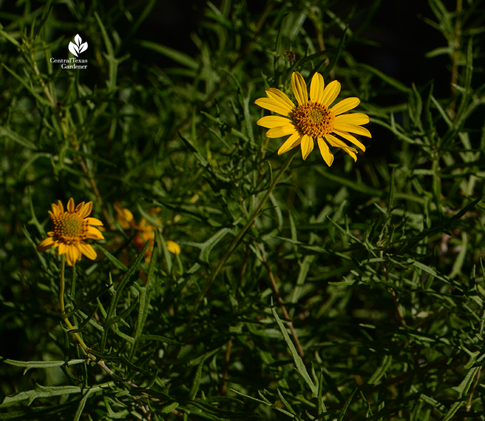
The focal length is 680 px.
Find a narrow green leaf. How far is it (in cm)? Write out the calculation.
Location: (295, 353)
Endpoints: (271, 306), (316, 395)
Size in pixels = sqrt((316 - 271)^2 + (395 - 306)^2) = 100 px
Physical size: about 3.7 cm
Distance from the camera = focal length * physical size / size in pixels = 680 * 3.7 / 100 = 25.2 cm
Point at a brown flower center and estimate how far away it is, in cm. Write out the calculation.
Location: (314, 119)
Endpoints: (293, 111), (333, 127)
Size in pixels = sqrt((333 - 293)^2 + (127 - 111)^2) = 43 px
Physical size: about 1.6 cm
Distance from the camera = focal length * physical size / size in pixels = 680 * 1.6 / 43 = 25.3 cm
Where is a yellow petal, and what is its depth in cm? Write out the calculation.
Location: (273, 105)
Endpoints: (254, 101), (291, 111)
Size in pixels = sqrt((291 - 254)^2 + (111 - 101)^2) = 38 px
Physical size: about 1.4 cm
Distance from the camera = focal length * physical size / size in pixels = 680 * 1.4 / 38 = 25.1 cm
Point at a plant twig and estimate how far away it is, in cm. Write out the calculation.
Location: (241, 233)
Endpoints: (188, 323), (296, 147)
Size in pixels = sqrt((296 - 188)^2 + (323 - 147)^2) = 206 px
Physical size: about 7.5 cm
Distance from the camera = focal length * physical size / size in pixels = 680 * 7.5 / 206 = 24.8 cm
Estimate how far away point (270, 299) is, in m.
0.32
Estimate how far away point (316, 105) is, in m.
0.26
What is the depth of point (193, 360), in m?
0.30
